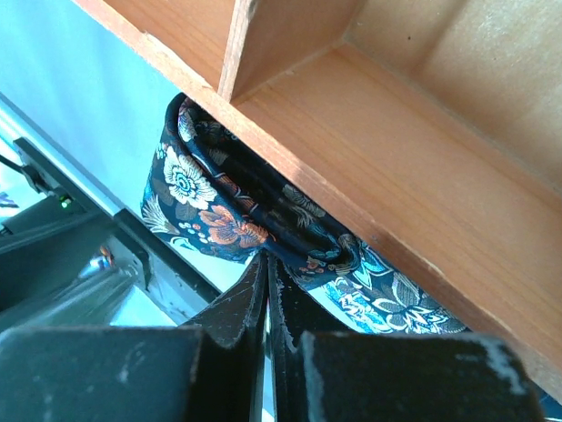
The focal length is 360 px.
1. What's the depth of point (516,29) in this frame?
Approximately 73 mm.
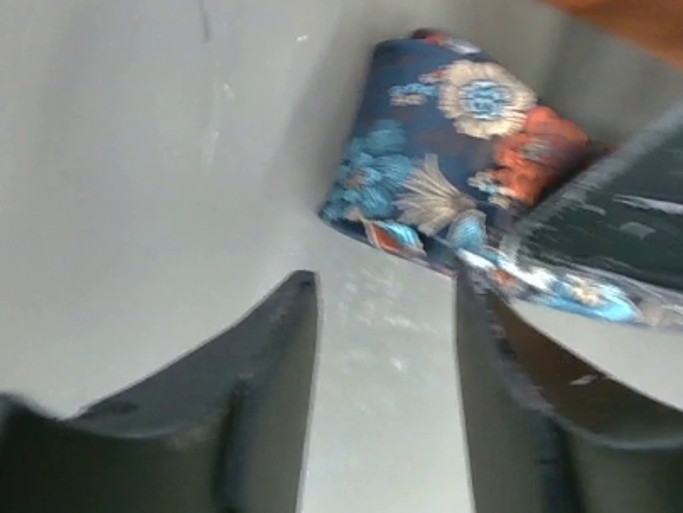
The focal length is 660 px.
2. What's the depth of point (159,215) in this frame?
Approximately 190 mm.
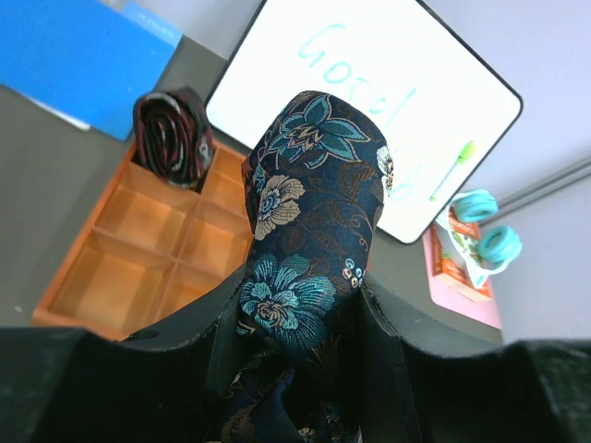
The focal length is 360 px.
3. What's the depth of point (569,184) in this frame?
Approximately 764 mm.
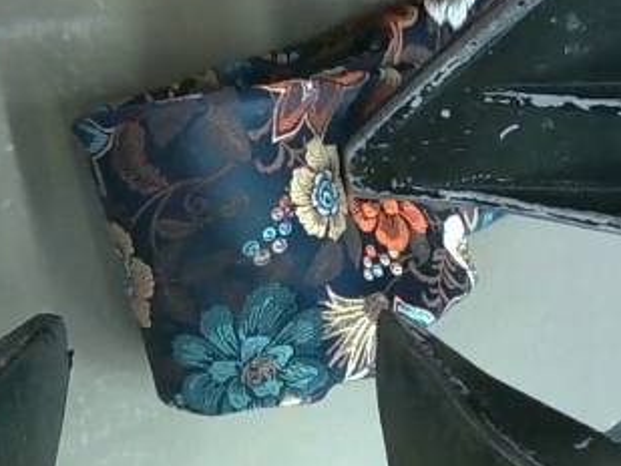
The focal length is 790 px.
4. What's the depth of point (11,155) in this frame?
Approximately 158 mm.
